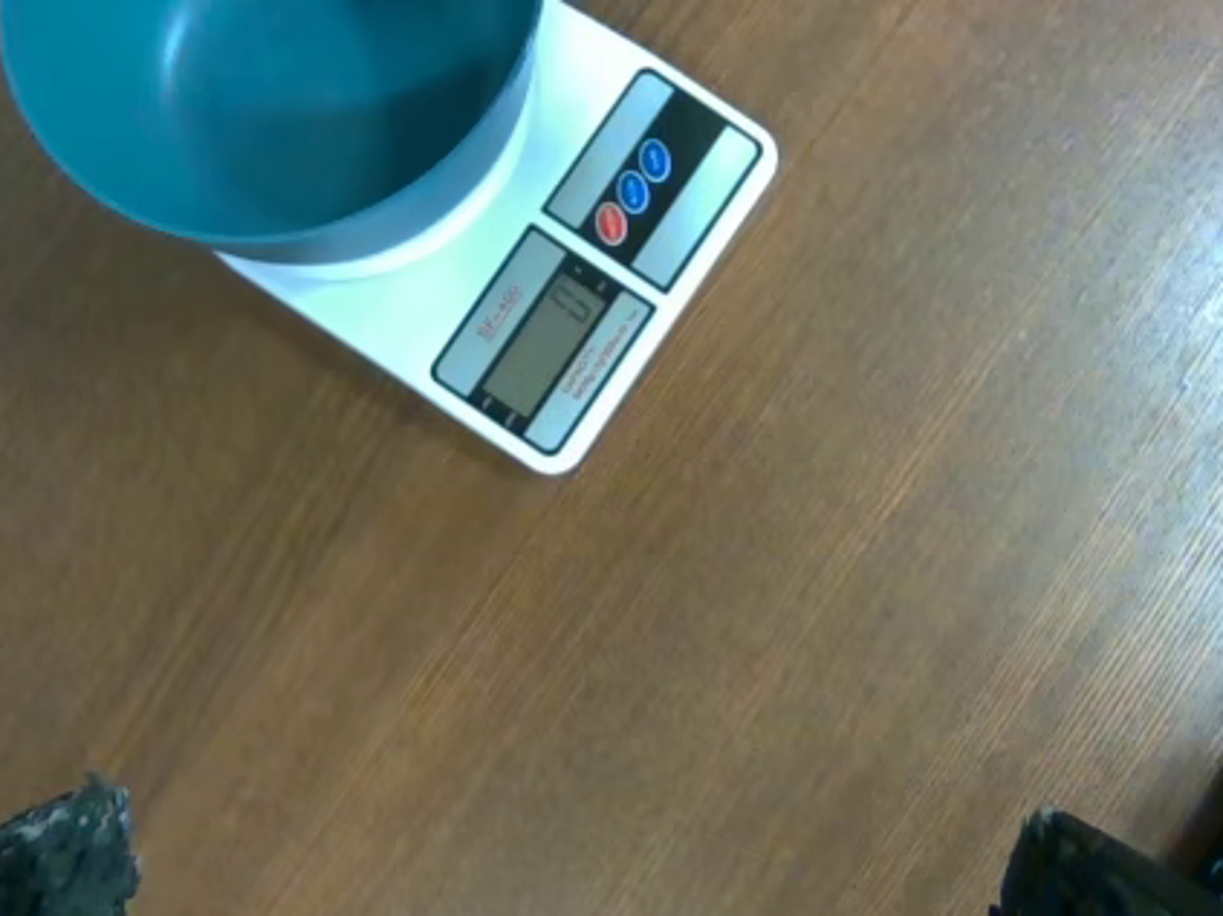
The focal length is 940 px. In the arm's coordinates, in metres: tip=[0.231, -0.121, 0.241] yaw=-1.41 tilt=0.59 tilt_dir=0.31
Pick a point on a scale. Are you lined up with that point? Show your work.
Scale: pixel (513, 313)
Going straight down, the gripper lands at: (649, 703)
Error right in the picture ≈ -0.049 m
Error up in the picture ≈ 0.141 m
Picture right, in the arm's axes = (cos(yaw), sin(yaw)) = (cos(-1.41), sin(-1.41)) = (0.160, -0.987)
Picture up, in the arm's axes = (-sin(yaw), cos(yaw)) = (0.987, 0.160)
Move = error right * picture right + error up * picture up = -0.049 * (0.160, -0.987) + 0.141 * (0.987, 0.160) = (0.131, 0.071) m
Target = tip + move = (0.231, -0.121) + (0.131, 0.071) = (0.362, -0.050) m
Length of the move = sqrt(0.131^2 + 0.071^2) = 0.149 m
Lined up (within 0.02 m)? 0.149 >= 0.02, so no
